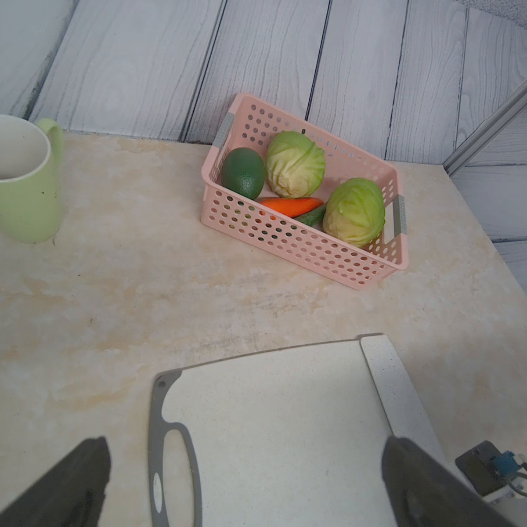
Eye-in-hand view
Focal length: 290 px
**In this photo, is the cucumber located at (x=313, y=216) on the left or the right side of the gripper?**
right

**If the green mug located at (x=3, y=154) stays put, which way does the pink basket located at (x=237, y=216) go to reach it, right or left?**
left

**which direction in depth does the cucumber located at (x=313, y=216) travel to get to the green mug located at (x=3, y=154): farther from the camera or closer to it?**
closer

